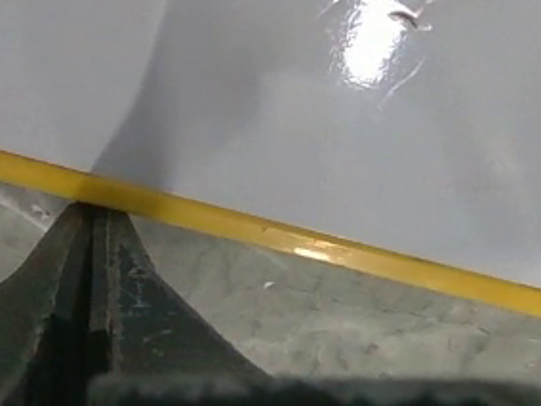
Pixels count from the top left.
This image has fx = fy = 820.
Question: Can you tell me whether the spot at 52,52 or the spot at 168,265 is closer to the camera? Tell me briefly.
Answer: The spot at 52,52 is closer to the camera.

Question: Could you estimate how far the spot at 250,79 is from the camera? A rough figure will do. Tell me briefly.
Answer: Around 13 centimetres.

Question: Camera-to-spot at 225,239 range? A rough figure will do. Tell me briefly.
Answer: It's roughly 15 centimetres from the lens.

